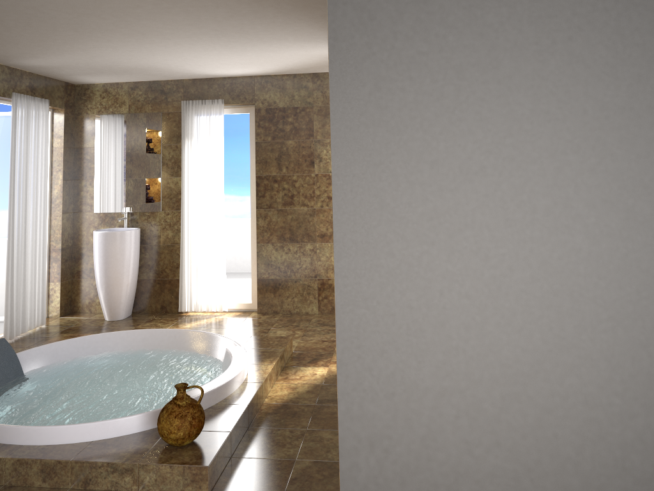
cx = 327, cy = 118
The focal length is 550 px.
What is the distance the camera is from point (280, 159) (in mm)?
5846

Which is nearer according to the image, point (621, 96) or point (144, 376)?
point (621, 96)

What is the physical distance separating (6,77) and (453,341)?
486 centimetres

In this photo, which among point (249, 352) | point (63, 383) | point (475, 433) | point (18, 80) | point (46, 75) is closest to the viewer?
point (475, 433)

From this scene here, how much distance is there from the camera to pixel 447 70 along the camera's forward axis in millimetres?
1913

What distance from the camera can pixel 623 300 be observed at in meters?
1.77

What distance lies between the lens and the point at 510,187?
1.85 m

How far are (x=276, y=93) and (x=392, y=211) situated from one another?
414 cm

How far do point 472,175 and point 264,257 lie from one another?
14.0ft

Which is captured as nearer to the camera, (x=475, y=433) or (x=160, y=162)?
(x=475, y=433)

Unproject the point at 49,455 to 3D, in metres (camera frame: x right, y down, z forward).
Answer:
(-1.32, 1.60, 2.63)

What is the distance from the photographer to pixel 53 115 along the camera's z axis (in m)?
6.00

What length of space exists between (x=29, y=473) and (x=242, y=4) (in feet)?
8.83

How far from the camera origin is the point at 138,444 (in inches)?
107

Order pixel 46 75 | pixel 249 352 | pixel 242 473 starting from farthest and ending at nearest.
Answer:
pixel 46 75 > pixel 249 352 > pixel 242 473

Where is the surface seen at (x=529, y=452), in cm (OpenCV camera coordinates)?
(65, 107, 176)

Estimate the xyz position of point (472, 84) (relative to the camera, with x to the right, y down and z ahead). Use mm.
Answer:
(502, -118, 1898)

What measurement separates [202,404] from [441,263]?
1.99 m

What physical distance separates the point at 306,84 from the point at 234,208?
15553 millimetres

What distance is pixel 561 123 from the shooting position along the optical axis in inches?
72.8

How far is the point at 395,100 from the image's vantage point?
1.93m

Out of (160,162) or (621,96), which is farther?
(160,162)

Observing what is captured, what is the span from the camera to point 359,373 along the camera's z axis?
185 centimetres
